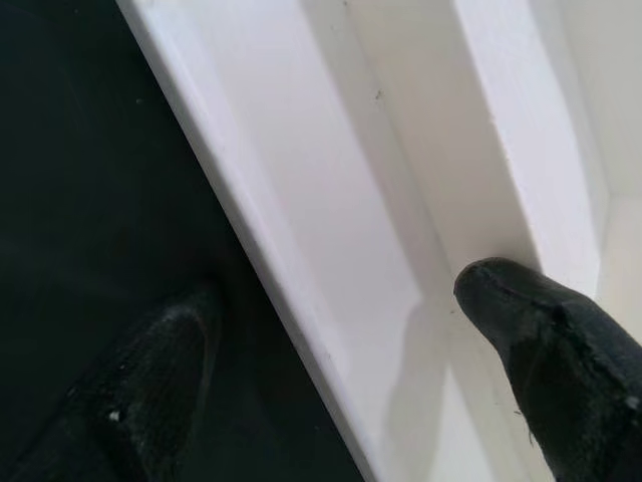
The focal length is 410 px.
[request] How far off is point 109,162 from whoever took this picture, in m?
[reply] 0.090 m
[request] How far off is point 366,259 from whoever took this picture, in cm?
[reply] 11.5 cm
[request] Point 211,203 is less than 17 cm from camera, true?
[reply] Yes
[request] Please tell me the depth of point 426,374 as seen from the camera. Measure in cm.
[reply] 12.3 cm
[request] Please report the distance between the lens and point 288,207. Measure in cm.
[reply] 10.3 cm
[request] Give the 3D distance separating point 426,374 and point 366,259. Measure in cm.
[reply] 4.1 cm
